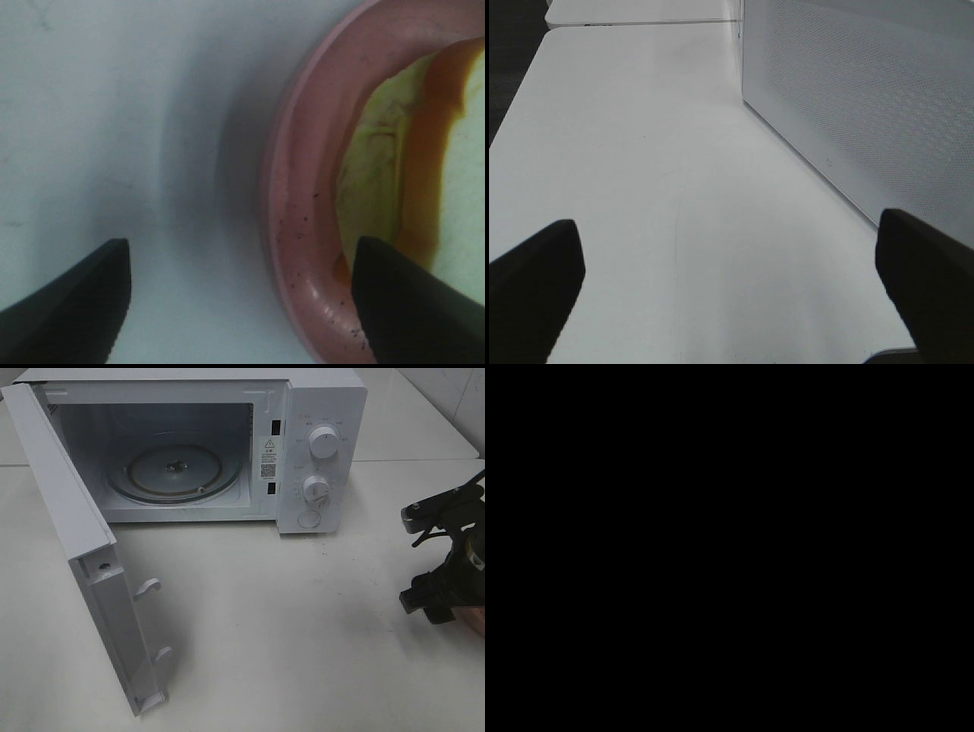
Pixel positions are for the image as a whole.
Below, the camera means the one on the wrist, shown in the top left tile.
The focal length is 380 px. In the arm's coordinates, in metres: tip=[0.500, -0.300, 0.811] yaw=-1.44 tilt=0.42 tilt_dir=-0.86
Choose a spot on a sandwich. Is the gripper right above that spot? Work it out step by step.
Sandwich: pixel (424, 135)
Going straight down, the gripper lands at: (196, 218)
Gap right in the picture: about 0.086 m
Gap up in the picture: about 0.040 m
Picture right, in the arm's axes = (cos(yaw), sin(yaw)) = (cos(-1.44), sin(-1.44)) = (0.130, -0.991)
Picture up, in the arm's axes = (-sin(yaw), cos(yaw)) = (0.991, 0.130)
Move = gap right * picture right + gap up * picture up = 0.086 * (0.130, -0.991) + 0.040 * (0.991, 0.130) = (0.051, -0.080) m
New position = tip + move = (0.500, -0.300) + (0.051, -0.080) = (0.551, -0.380) m
Distance to move = sqrt(0.051^2 + (-0.080)^2) = 0.095 m
Lined up (within 0.02 m)? 0.095 >= 0.02, so no
